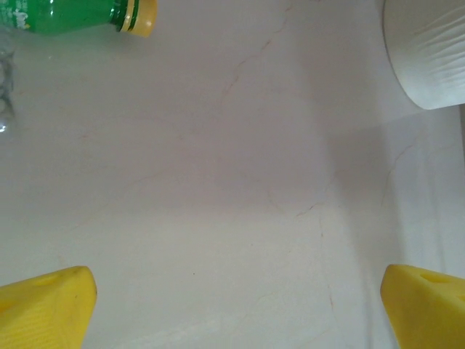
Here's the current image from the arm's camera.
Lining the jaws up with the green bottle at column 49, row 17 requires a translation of 4.0 inches to the left and 3.2 inches up.
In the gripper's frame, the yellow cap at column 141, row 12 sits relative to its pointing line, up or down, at 3.4 inches up.
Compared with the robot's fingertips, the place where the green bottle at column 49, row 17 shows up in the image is higher.
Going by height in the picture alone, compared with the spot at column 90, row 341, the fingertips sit higher.
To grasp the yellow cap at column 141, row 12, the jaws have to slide left.
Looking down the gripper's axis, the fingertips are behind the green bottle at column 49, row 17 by 4.1 inches.
